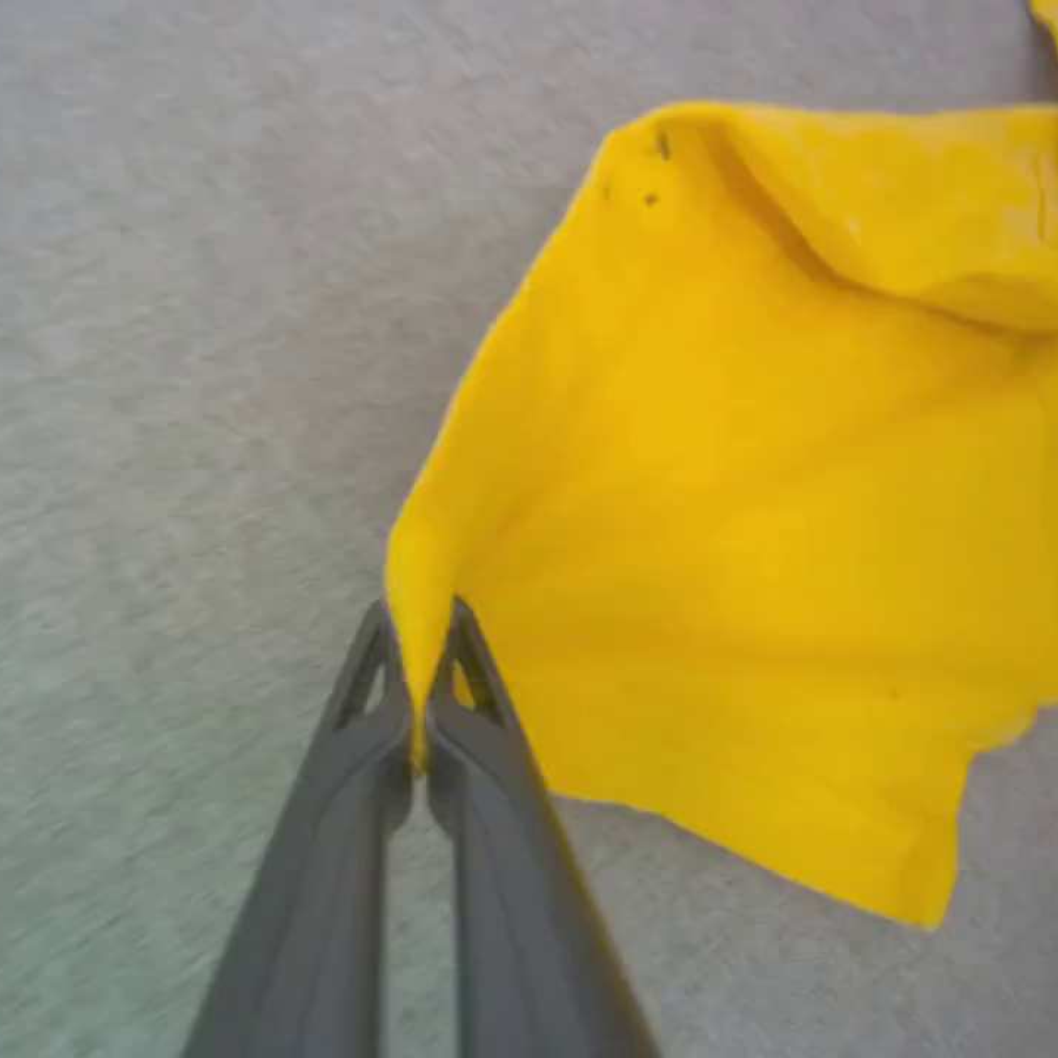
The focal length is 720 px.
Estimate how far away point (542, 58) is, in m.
0.16
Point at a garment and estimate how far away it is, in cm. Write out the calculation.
Position in the image: (910, 460)
Edges: (888, 115), (888, 916)
Apparent size = 916 - 115 = 801 px
Real size ~ 16.7 cm
Distance = focal length * real size / apparent size = 720 * 16.7 / 801 = 15.0 cm
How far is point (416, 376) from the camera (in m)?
0.14
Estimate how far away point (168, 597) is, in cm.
12.2
